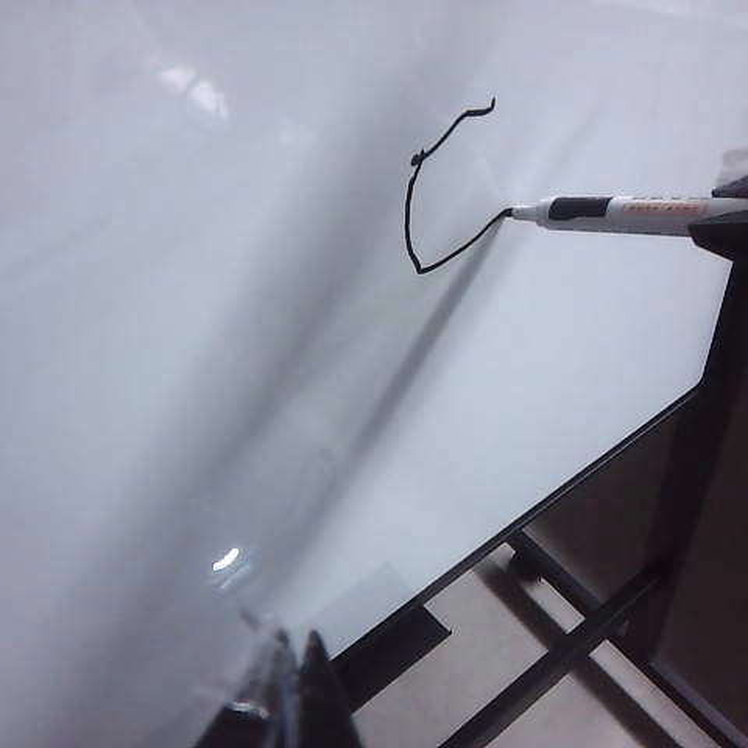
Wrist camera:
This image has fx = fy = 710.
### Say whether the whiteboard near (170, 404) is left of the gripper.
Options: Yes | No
Yes

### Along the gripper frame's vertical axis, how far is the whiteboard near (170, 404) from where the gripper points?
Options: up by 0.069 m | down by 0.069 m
down by 0.069 m

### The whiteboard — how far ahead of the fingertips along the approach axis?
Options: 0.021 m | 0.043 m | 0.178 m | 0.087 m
0.178 m

